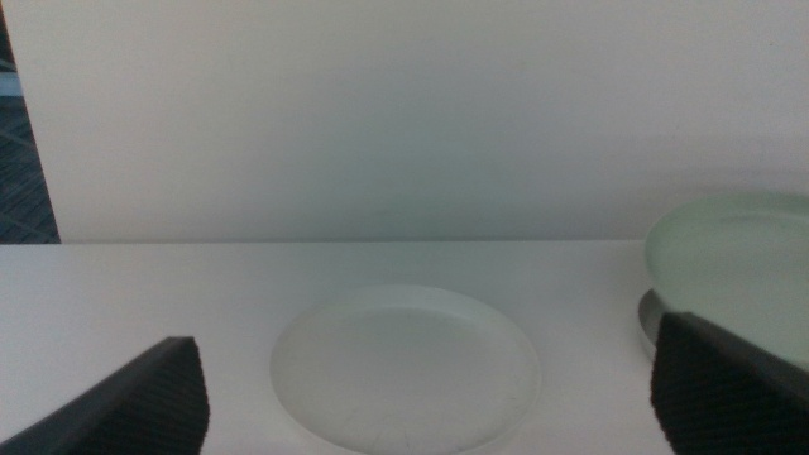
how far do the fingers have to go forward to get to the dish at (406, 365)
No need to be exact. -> It's 10 inches.
